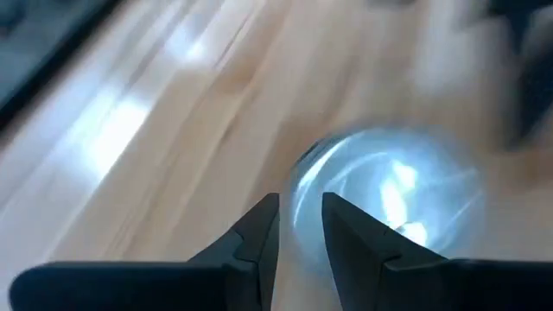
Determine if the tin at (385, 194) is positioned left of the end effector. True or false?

false

